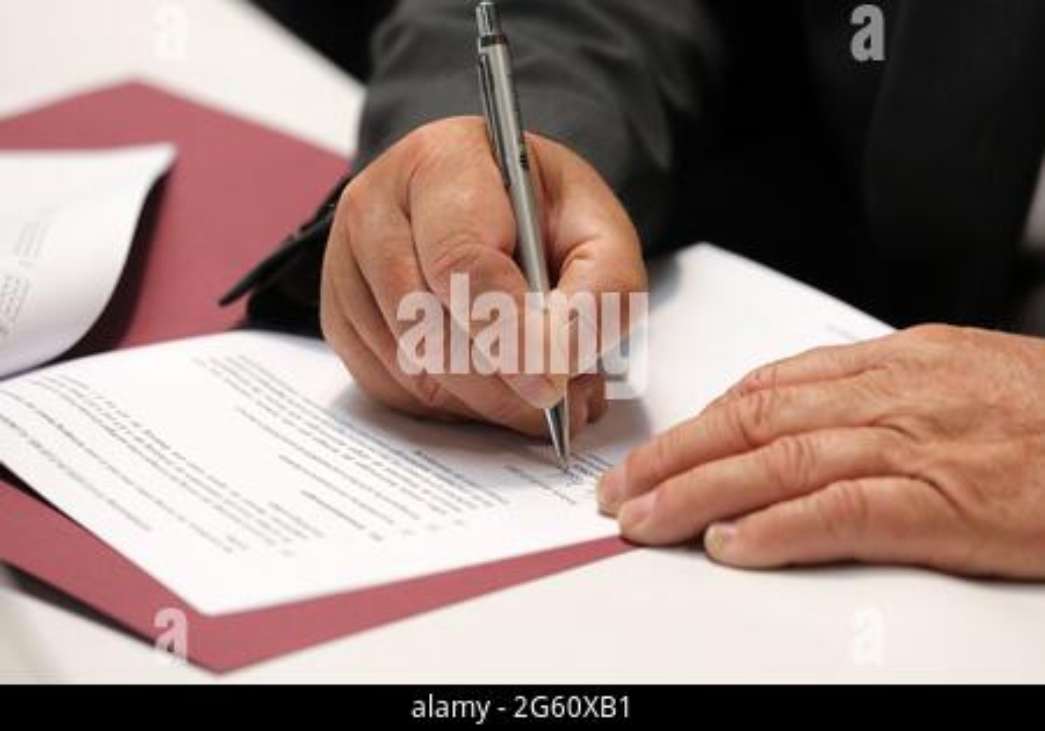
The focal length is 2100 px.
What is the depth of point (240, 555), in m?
0.532
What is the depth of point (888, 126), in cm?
74.1
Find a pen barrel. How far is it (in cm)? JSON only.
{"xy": [514, 161], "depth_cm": 58.7}
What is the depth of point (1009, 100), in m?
0.717
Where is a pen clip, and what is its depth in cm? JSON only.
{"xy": [493, 117], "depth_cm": 59.2}
